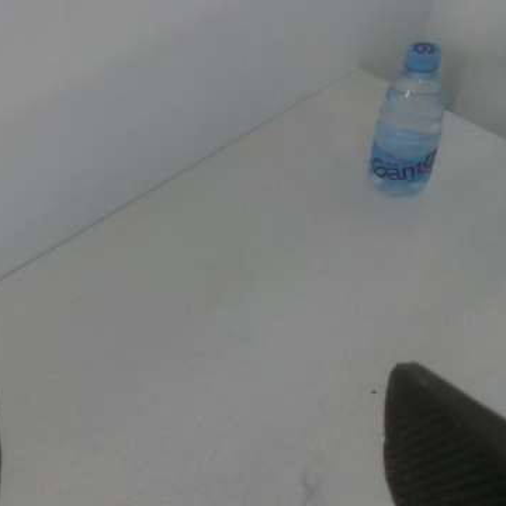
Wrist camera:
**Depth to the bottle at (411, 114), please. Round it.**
It's 62 centimetres away.

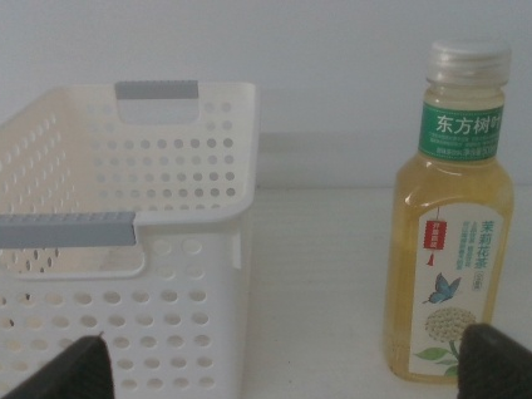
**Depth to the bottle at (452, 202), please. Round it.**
It's 29 centimetres away.

